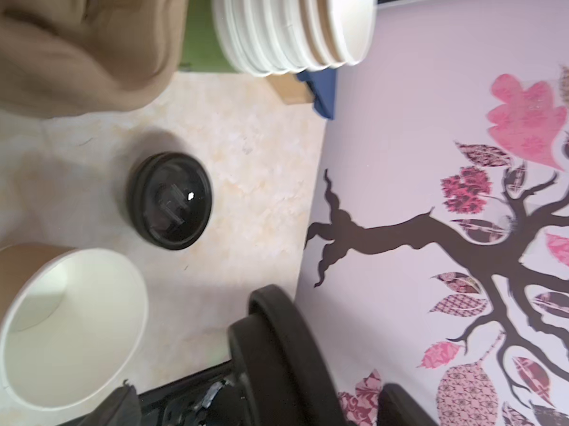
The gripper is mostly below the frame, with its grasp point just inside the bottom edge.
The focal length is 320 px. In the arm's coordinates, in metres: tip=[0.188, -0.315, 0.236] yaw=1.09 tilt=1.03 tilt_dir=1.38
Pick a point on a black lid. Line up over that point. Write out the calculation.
Black lid: pixel (169, 192)
Spot straight below the gripper: (9, 287)
Gap right in the image: about 0.162 m
Gap up in the image: about 0.029 m
Image right, in the arm's axes = (cos(yaw), sin(yaw)) = (cos(1.09), sin(1.09)) = (0.462, 0.887)
Image up, in the arm's axes = (-sin(yaw), cos(yaw)) = (-0.887, 0.462)
Move = gap right * image right + gap up * image up = 0.162 * (0.462, 0.887) + 0.029 * (-0.887, 0.462) = (0.049, 0.157) m
Goal = tip + move = (0.188, -0.315) + (0.049, 0.157) = (0.237, -0.158) m
Distance to move = sqrt(0.049^2 + 0.157^2) = 0.164 m
Lined up already (within 0.02 m)? 0.164 >= 0.02, so no
